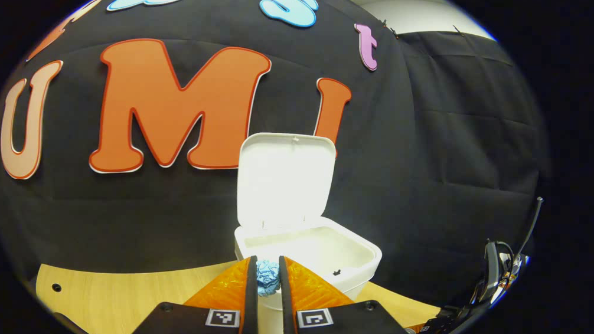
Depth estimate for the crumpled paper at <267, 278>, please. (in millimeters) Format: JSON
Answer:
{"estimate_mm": 109}
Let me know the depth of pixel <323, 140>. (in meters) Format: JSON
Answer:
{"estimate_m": 0.334}
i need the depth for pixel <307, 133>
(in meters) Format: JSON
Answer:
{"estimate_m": 0.495}
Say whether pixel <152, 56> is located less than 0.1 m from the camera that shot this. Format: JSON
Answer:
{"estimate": false}
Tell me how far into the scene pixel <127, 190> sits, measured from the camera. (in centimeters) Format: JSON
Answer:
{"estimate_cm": 25.6}
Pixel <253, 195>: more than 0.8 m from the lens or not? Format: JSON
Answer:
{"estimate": false}
